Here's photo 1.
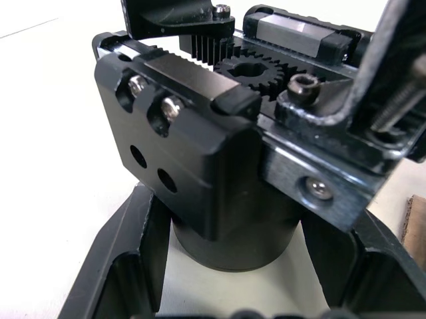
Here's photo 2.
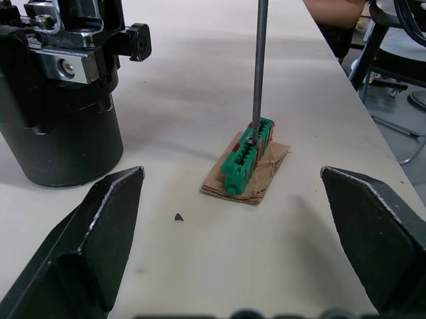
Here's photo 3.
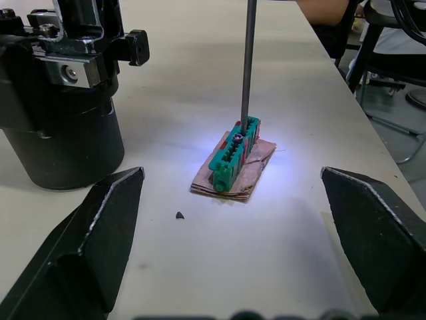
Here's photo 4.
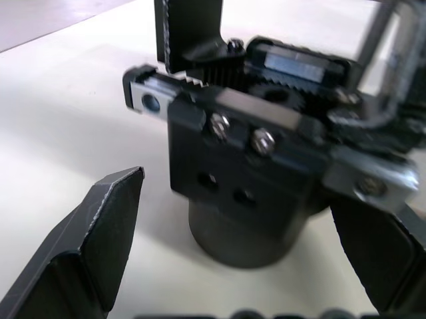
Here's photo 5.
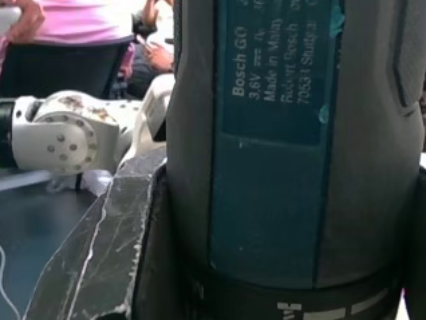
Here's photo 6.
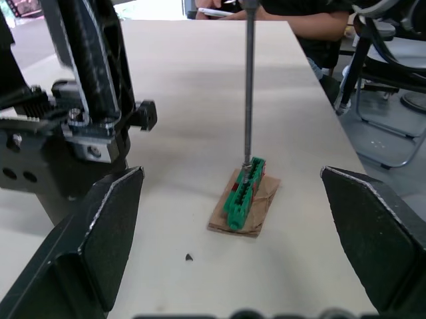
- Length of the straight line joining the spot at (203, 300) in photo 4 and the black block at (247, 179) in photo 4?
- ~5.5 cm
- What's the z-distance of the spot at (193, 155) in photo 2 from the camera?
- Roughly 13.7 cm.
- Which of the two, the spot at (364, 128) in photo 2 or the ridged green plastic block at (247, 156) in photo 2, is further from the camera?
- The more distant is the spot at (364, 128) in photo 2.
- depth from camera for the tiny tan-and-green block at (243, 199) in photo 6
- It's roughly 13.9 cm from the lens.
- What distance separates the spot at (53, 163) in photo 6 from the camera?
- Its depth is about 9.5 cm.
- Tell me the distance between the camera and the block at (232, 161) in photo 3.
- The block at (232, 161) in photo 3 sits about 11.2 cm away.
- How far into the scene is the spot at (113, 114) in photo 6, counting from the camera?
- It's about 10.1 cm away.
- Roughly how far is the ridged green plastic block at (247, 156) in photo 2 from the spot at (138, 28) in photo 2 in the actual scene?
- Roughly 6.7 cm.
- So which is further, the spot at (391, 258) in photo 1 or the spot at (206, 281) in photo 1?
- Looks like the spot at (206, 281) in photo 1.
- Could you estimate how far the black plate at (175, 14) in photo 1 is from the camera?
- 7.0 cm, roughly.
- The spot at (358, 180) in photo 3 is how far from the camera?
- Close to 7.9 cm.
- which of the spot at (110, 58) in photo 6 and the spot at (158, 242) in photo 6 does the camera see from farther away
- It would be the spot at (158, 242) in photo 6.
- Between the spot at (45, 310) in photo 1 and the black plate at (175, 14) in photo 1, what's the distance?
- About 9.7 cm, straight-line.
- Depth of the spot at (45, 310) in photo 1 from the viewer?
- It's 8.1 cm away.
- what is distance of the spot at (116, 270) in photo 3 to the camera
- 7.3 cm.
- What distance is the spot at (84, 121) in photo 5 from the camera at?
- 40.5 cm or so.
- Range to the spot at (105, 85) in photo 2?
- Roughly 10.1 cm from the viewpoint.
